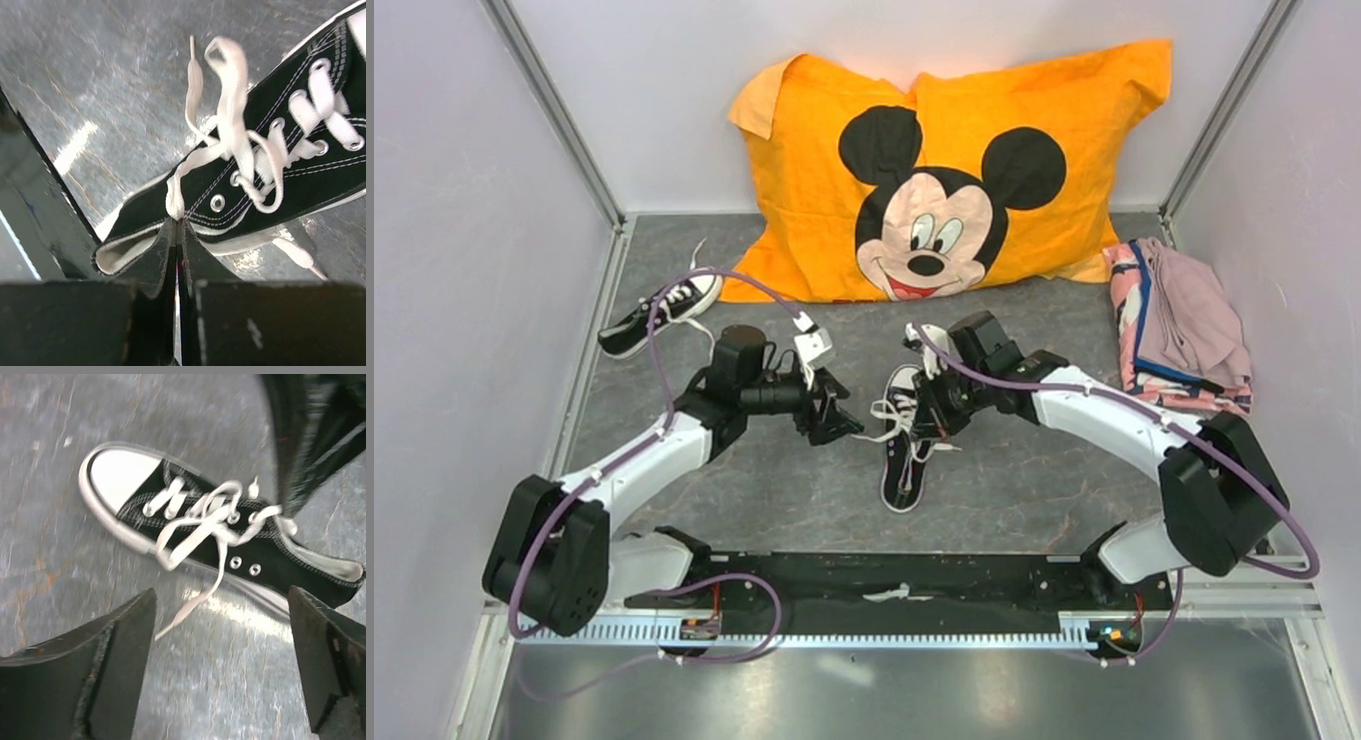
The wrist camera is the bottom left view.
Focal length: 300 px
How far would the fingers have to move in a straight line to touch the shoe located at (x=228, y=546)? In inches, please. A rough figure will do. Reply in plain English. The shoe located at (x=228, y=546) is 4 inches away.
